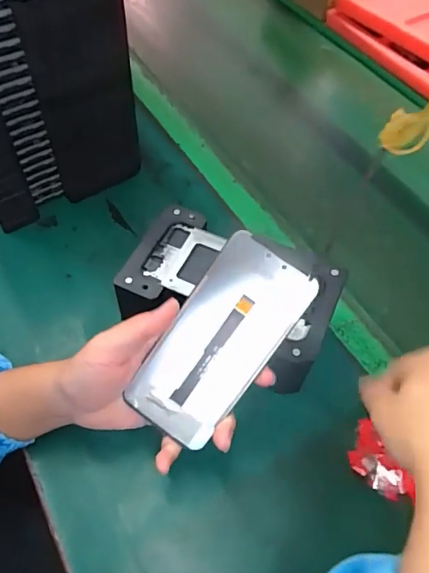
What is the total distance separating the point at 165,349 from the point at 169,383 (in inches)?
1.01

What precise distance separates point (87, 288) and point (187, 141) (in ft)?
0.892

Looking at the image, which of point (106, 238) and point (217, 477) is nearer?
point (217, 477)

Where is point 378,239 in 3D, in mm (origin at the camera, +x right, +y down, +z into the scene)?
(221, -62, 631)

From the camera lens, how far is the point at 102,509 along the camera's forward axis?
0.384 metres

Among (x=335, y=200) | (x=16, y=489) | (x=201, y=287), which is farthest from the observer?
(x=335, y=200)

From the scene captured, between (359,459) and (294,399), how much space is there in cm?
7.5

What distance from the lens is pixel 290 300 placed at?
1.097 feet

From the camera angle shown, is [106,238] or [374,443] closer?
[374,443]

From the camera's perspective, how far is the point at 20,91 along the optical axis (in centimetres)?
44.1

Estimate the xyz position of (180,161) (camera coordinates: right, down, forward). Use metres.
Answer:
(-0.046, -0.166, 0.621)

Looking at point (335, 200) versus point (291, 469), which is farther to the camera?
point (335, 200)

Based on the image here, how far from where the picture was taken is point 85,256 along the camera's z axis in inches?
20.36

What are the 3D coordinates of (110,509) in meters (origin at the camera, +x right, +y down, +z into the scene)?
(-0.088, 0.189, 0.385)

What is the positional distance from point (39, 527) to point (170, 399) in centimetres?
26.4

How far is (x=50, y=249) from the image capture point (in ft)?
1.701

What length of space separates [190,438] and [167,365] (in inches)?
2.24

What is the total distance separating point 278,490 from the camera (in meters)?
0.399

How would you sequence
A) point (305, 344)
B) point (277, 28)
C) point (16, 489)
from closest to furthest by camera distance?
point (305, 344), point (16, 489), point (277, 28)

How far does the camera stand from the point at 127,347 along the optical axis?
1.048 feet

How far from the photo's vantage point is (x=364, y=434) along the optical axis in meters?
0.415

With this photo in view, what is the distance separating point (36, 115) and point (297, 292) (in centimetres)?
33.1

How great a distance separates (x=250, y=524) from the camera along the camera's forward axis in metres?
0.384
